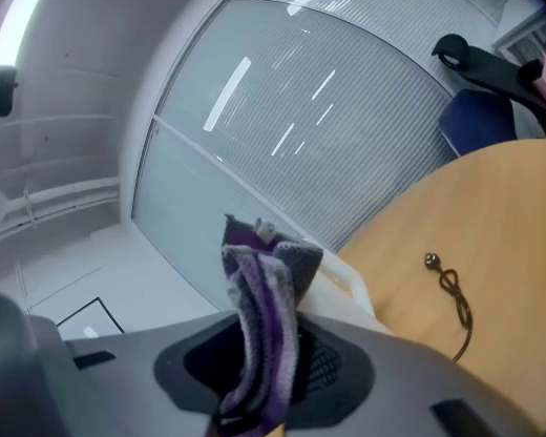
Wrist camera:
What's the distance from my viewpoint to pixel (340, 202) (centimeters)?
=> Depth: 74.5 centimeters.
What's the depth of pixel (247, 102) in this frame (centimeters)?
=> Pixel (247, 102) sits about 73.3 centimeters away.
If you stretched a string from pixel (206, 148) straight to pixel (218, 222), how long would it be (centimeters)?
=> Close to 46.2 centimeters.
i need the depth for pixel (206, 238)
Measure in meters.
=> Approximately 1.058 meters.
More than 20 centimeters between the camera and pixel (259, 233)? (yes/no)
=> no
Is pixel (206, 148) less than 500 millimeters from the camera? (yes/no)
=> no
